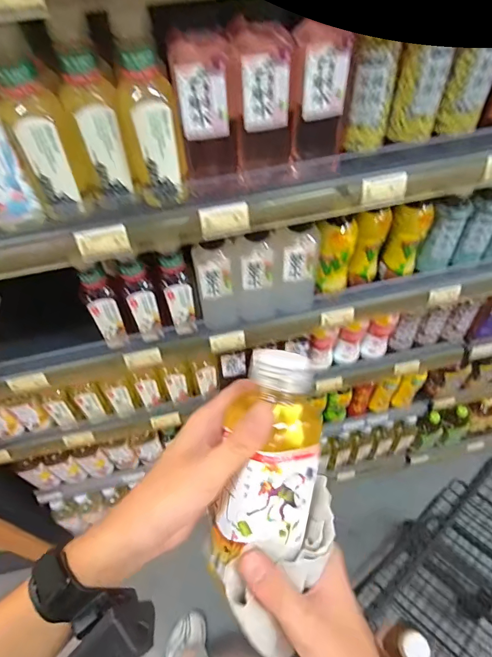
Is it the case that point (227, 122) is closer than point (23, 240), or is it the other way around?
point (227, 122)

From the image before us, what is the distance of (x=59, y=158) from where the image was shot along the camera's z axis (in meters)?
0.484

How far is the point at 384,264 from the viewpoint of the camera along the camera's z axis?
80.4cm

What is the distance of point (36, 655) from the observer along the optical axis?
0.294m

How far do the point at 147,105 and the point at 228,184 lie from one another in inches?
5.76

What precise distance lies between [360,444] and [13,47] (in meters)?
1.345

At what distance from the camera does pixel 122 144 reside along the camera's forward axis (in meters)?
0.503

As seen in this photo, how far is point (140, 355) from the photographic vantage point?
75.3 centimetres

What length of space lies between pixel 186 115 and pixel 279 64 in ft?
0.381

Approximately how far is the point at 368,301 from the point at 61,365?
602mm

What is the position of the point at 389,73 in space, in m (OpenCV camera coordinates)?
(0.171, -0.304, 0.509)

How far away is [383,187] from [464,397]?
3.238 ft

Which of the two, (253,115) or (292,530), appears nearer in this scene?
(292,530)

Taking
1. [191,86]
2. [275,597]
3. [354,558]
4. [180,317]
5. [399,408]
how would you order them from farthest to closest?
[354,558] → [399,408] → [180,317] → [191,86] → [275,597]

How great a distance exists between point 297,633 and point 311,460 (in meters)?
0.115

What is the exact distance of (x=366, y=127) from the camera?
1.821 feet

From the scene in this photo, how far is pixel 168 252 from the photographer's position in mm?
632

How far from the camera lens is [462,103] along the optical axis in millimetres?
568

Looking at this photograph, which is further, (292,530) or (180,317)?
(180,317)

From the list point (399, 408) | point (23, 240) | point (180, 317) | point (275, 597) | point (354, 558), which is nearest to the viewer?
point (275, 597)

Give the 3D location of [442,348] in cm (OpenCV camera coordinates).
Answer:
(50.0, 5.2, 106.0)

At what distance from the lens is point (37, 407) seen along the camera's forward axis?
0.866 meters

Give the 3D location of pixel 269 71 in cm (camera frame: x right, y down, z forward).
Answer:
(2.6, -28.2, 46.5)
